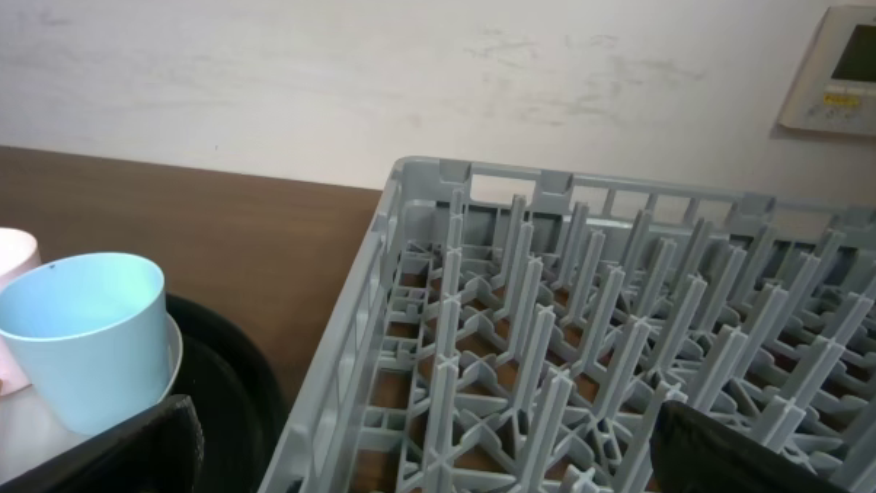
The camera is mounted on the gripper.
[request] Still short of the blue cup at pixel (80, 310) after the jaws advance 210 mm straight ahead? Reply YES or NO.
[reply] NO
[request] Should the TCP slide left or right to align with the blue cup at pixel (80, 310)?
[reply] left
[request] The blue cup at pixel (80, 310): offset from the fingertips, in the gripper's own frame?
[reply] left: 193 mm / down: 69 mm / forward: 151 mm
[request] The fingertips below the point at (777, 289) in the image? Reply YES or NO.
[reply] YES
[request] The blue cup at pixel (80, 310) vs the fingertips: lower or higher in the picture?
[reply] higher
